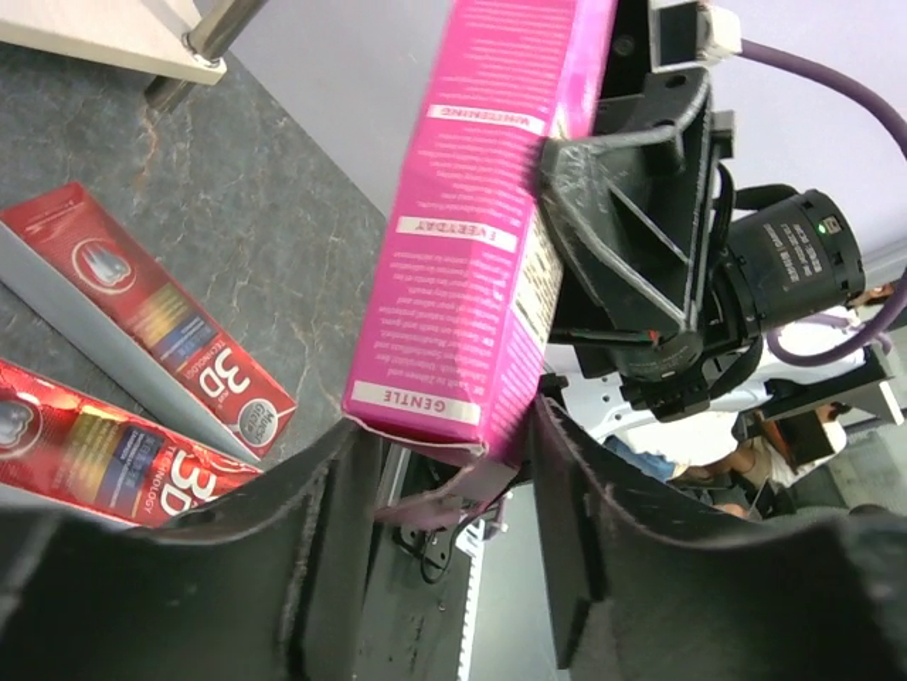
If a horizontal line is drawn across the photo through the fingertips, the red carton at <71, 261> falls above it.
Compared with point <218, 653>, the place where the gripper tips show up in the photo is higher.
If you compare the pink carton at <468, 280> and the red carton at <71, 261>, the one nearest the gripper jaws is the pink carton.
